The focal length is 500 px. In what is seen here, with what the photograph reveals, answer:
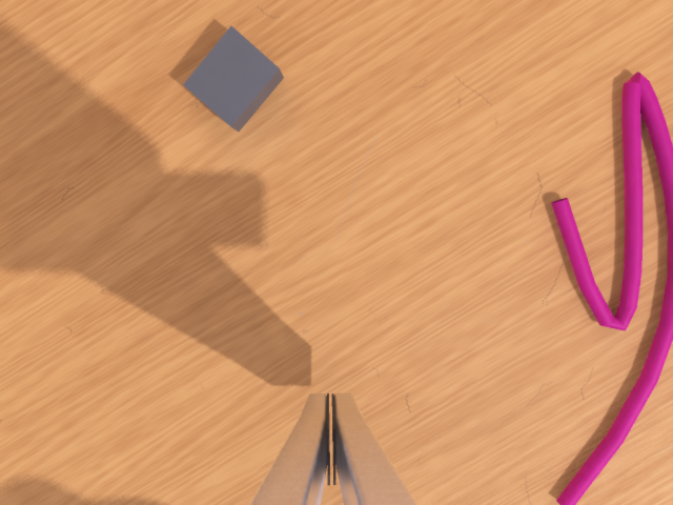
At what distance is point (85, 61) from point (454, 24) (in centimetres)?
11.9

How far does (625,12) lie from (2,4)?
0.651 ft

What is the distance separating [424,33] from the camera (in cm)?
15.8

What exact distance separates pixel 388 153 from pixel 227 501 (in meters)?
0.13

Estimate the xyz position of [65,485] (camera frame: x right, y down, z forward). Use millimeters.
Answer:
(-96, 82, 175)

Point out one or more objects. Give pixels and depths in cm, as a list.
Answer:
- block (235, 79): 14.9 cm

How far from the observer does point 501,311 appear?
167 mm

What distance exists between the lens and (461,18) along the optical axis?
0.16 metres

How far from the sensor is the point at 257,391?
17.1 centimetres

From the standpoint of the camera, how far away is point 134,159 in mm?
163

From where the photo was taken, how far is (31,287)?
16.8 cm

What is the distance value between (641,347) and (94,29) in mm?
209

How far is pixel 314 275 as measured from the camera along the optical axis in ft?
0.55

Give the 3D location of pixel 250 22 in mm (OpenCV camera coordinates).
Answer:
(-27, -73, 159)

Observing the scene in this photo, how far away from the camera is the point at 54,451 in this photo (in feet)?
0.57
